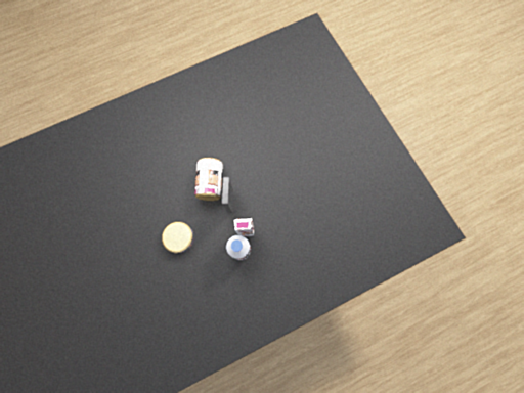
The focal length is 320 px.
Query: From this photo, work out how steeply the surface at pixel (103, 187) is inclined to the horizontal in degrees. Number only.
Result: 0
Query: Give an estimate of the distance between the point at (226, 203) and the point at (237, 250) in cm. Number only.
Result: 13
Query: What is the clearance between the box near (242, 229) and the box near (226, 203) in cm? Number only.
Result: 5
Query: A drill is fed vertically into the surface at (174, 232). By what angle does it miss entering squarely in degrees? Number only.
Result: 0
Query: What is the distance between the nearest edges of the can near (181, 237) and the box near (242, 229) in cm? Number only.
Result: 13
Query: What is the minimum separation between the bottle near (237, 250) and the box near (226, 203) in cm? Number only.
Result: 8
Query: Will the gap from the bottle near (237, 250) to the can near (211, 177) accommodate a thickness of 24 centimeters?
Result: no
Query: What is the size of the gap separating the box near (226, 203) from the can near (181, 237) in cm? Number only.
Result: 11
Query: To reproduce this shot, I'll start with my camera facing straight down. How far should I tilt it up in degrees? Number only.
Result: 15
